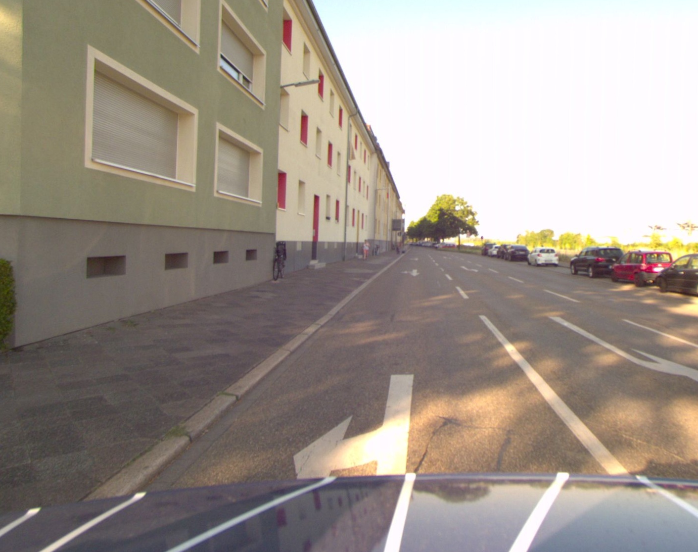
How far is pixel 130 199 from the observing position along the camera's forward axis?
7.91 m

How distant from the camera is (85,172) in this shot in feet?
22.7

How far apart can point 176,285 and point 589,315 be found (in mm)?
8953

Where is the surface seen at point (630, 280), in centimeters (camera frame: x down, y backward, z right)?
(21, -1790, 1221)

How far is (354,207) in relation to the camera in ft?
112

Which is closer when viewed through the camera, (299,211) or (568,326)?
(568,326)

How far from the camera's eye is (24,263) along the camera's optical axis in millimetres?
6122

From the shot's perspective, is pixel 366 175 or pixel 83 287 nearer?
pixel 83 287

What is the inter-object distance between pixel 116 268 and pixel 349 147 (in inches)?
963

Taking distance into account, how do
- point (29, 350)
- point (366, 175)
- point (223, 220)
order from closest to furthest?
1. point (29, 350)
2. point (223, 220)
3. point (366, 175)

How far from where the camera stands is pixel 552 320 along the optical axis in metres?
9.20

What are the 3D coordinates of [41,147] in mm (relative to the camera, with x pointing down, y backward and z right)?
(-1627, -6155, -3767)

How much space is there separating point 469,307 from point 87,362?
7853 millimetres

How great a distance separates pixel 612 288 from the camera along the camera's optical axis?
58.1 feet

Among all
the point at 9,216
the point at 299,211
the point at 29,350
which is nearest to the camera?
the point at 9,216

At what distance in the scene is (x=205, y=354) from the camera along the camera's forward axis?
6.77m

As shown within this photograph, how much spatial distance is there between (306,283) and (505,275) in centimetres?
1152

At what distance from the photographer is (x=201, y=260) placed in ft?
34.7

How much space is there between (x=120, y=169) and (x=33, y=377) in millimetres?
3889

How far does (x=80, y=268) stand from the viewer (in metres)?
7.04

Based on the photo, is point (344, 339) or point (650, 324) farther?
point (650, 324)

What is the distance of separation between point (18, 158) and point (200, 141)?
4412 millimetres

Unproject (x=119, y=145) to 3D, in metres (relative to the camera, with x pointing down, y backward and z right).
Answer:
(-2.24, -8.18, -3.80)
